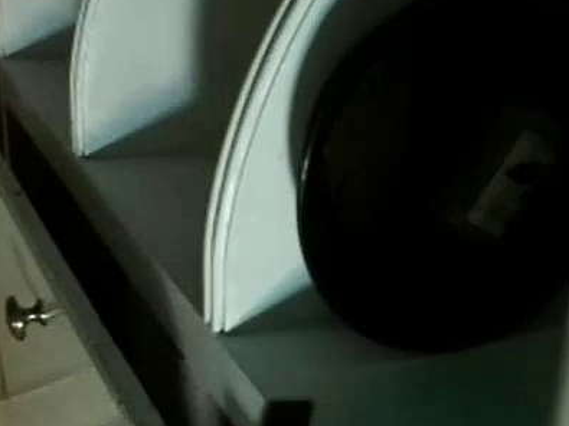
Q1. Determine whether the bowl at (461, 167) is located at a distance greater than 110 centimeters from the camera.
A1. Nope.

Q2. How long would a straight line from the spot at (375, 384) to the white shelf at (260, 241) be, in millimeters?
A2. Roughly 88 millimeters.

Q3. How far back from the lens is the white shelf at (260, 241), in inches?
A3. Roughly 20.0 inches.

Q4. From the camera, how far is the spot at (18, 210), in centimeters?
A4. Roughly 75.4 centimeters.

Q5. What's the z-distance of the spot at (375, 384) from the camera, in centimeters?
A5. Roughly 48.3 centimeters.

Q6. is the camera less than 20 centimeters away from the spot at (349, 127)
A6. Nope.

